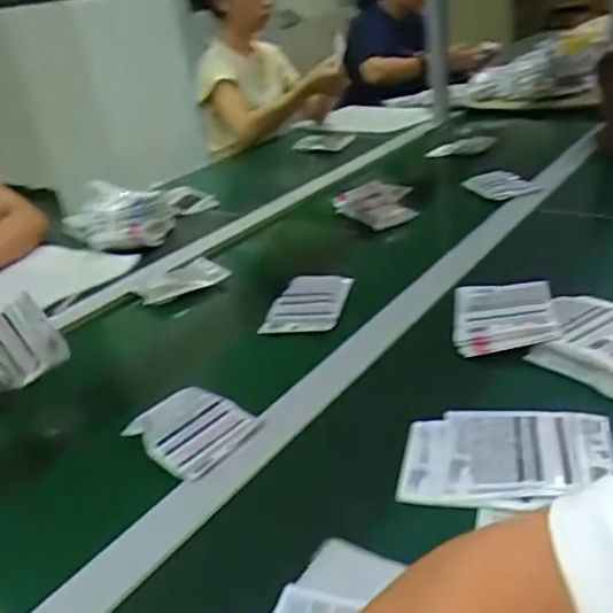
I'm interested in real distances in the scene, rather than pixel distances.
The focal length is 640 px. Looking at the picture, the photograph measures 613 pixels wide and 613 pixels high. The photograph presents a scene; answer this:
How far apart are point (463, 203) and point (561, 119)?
0.81 meters

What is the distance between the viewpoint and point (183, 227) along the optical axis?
4.225 feet

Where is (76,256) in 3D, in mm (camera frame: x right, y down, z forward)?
(-410, -89, 1133)

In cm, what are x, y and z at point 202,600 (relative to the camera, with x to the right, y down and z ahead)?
(-8.7, 24.7, 53.2)

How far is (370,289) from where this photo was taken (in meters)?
1.35

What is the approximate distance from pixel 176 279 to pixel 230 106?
692 mm

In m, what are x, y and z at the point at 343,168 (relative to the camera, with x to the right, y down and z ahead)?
(0.095, -0.353, 1.622)

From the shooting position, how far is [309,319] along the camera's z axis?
32.37 inches

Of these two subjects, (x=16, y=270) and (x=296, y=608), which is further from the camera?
(x=16, y=270)

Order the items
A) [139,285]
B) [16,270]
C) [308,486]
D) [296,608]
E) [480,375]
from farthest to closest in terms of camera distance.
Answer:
[16,270], [139,285], [480,375], [308,486], [296,608]

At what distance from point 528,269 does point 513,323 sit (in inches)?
17.20

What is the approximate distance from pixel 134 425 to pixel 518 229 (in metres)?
0.66

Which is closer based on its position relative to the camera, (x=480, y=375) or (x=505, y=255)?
(x=480, y=375)

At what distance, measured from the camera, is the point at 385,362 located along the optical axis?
0.69 metres

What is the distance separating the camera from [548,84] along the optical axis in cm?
189.9

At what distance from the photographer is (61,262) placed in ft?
3.79

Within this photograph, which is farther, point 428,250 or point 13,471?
point 428,250

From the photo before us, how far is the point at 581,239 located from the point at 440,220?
24.8 centimetres

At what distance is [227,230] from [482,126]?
34.66 inches

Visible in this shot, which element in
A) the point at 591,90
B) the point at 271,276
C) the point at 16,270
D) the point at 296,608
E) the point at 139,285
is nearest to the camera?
the point at 296,608

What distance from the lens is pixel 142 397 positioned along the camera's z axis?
0.98 m

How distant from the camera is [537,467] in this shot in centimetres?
51.8

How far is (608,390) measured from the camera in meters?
0.60
